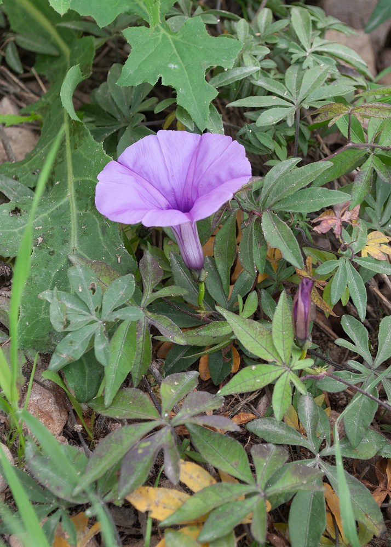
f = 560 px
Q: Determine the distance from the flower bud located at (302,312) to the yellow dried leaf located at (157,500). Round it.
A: 10 cm
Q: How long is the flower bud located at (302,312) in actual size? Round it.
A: 3 cm
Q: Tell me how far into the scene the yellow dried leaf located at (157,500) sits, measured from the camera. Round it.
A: 23 cm
